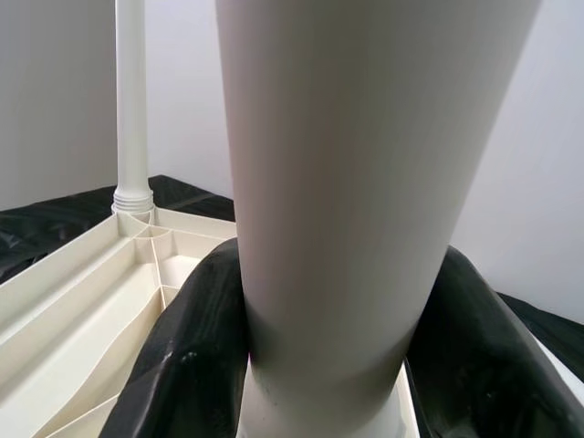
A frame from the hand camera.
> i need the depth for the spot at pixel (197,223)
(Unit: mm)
The depth is 490 mm.
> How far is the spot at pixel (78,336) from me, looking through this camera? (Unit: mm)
That's 286 mm.
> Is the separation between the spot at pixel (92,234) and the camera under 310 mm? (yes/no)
No.
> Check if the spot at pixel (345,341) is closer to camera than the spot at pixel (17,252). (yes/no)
Yes.
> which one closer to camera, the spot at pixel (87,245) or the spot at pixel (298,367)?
That's the spot at pixel (298,367).
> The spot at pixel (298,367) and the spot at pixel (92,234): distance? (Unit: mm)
Somewhere around 431 mm.
